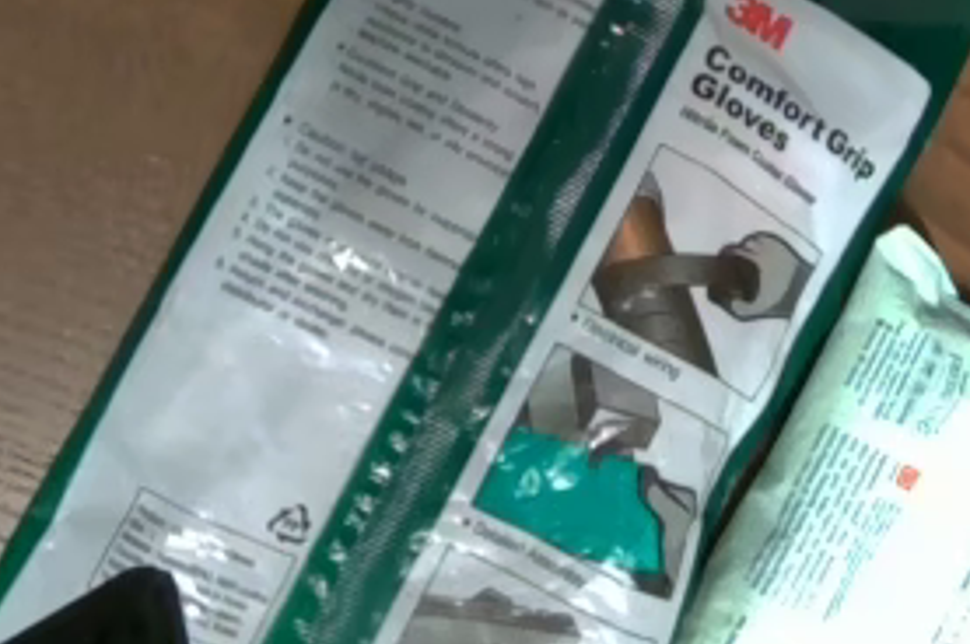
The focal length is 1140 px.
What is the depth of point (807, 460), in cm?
25.3
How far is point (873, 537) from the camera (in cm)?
25.3
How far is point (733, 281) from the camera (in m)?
0.250
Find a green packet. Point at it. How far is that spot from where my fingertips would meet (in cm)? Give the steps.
Where the fingertips would meet: pixel (612, 635), depth: about 9.5 cm
Green packet: pixel (488, 313), depth: about 23.9 cm
Forward = object depth - fingertip depth = 23.9 - 9.5 = 14.4 cm
Right of the fingertips: about -2.7 cm
Down from the fingertips: about -1.7 cm
Distance = sqrt(forward^2 + right^2 + down^2) = sqrt(14.4^2 + (-2.7)^2 + (-1.7)^2) = 14.7 cm
